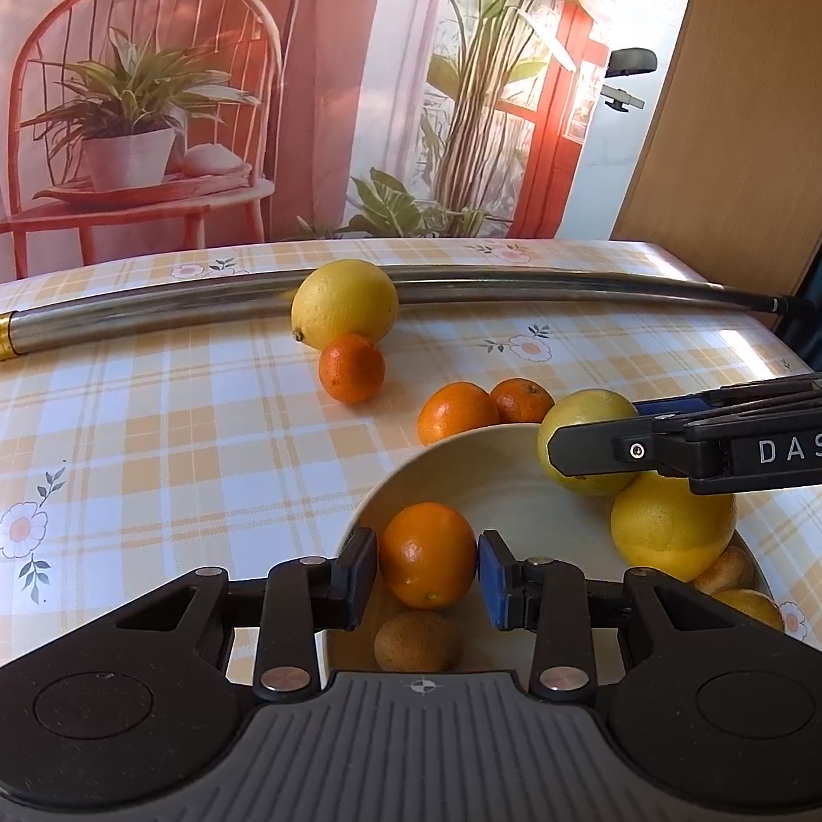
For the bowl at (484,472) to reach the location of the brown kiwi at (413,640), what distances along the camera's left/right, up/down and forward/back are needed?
left: 1.2 inches, down: 1.9 inches, back: 2.8 inches
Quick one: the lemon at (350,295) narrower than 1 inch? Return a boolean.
false
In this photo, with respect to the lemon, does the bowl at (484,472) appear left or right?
right
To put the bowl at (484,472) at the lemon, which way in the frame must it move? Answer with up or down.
up
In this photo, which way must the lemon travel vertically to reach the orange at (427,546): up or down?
down
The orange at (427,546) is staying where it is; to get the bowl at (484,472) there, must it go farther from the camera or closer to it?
closer
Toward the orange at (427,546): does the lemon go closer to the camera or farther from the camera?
closer
